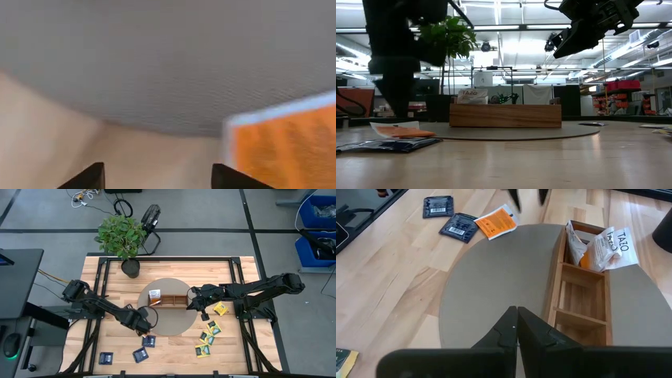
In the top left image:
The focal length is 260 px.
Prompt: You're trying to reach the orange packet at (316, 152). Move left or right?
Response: right

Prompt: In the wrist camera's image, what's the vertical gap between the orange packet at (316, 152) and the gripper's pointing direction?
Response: up: 0.007 m

